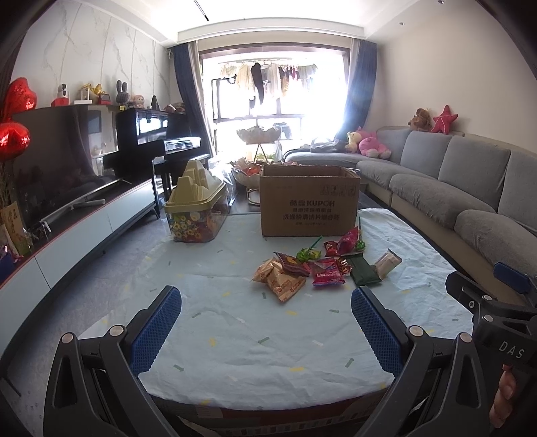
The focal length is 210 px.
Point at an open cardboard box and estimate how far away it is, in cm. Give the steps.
Location: (307, 200)
Opposite edges: (259, 201), (358, 201)
Size in the image = 358 - 259 = 99 px
Actual size: about 23.0 cm
Distance = focal length * actual size / size in the image = 210 * 23.0 / 99 = 48.8 cm
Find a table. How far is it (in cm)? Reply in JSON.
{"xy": [235, 373], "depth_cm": 19.6}
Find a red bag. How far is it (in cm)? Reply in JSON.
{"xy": [327, 273], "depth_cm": 33.8}
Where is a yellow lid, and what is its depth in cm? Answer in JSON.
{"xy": [193, 194], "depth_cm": 45.6}
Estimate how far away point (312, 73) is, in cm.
278.8
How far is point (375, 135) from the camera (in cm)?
242.9
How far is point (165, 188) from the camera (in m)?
2.166
